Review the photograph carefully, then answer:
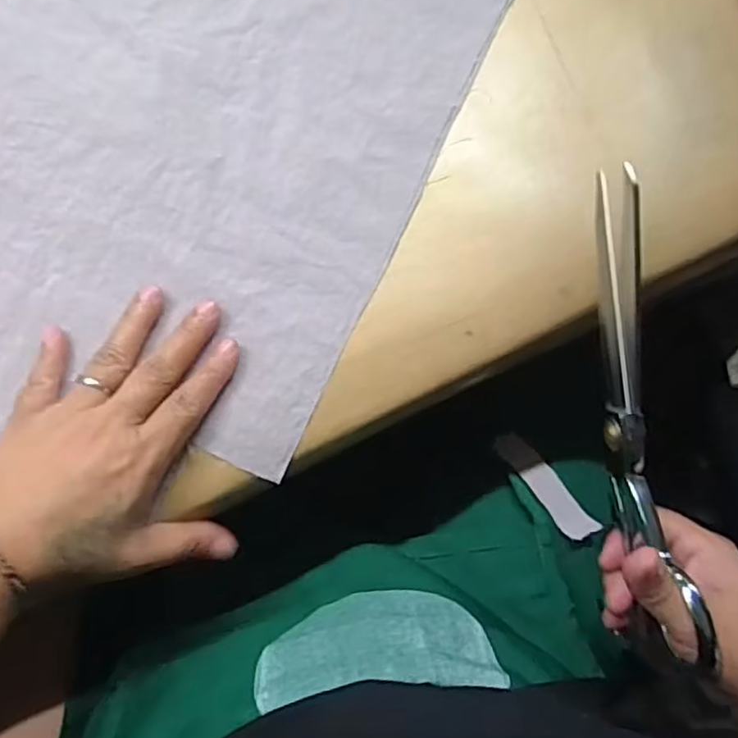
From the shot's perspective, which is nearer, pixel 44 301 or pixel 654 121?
pixel 44 301

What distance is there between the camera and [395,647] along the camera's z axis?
0.310 meters

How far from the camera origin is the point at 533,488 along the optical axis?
17.11 inches

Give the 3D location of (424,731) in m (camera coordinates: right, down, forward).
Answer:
(0.020, 0.131, 0.229)

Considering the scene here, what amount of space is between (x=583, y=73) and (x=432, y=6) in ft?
0.307

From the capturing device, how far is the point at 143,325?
31.7 cm

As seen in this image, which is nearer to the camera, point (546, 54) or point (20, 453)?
point (20, 453)

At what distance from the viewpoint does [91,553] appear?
0.276m

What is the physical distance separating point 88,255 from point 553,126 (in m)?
0.260

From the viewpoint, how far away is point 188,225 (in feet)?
1.097

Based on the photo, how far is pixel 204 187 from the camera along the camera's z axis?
13.32 inches

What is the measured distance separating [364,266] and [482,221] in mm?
69

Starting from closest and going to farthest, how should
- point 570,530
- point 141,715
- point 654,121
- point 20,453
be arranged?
point 20,453 → point 141,715 → point 654,121 → point 570,530

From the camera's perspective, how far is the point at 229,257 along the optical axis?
0.334 m

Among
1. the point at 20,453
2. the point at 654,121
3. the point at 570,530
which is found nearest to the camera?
the point at 20,453

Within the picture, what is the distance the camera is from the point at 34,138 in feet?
1.094

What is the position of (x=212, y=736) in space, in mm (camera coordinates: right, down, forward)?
(-68, 161, 277)

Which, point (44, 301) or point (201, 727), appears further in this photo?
point (44, 301)

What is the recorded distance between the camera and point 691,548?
1.016ft

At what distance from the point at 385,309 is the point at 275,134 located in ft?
0.364

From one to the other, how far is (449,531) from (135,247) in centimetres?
25.7

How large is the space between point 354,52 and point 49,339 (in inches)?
8.72

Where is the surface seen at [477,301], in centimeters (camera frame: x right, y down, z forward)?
(5.7, -3.5, 34.0)
